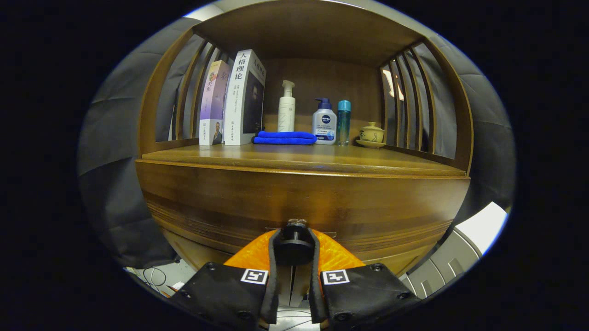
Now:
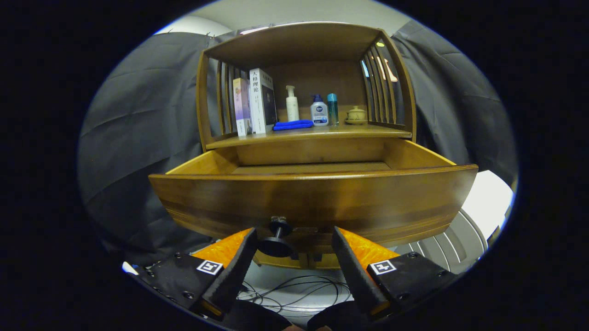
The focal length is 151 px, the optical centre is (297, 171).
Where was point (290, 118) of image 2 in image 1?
[281, 128]
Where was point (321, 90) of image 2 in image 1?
[329, 96]
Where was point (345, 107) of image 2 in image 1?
[356, 123]
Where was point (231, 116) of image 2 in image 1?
[196, 113]
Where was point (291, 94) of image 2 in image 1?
[287, 94]
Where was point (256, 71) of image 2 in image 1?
[247, 52]
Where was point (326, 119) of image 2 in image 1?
[332, 136]
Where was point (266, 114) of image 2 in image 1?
[246, 116]
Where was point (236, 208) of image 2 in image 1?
moved
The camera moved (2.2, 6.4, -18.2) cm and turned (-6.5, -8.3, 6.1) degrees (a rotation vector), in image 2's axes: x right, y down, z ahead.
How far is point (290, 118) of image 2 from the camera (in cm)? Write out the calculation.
Match in image 1: (281, 128)
Lens distortion: too large to triangulate
Depth by eye ≈ 53.5 cm
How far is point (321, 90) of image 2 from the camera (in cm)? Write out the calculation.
Match in image 1: (329, 96)
Lens distortion: too large to triangulate
Depth by eye ≈ 55.8 cm
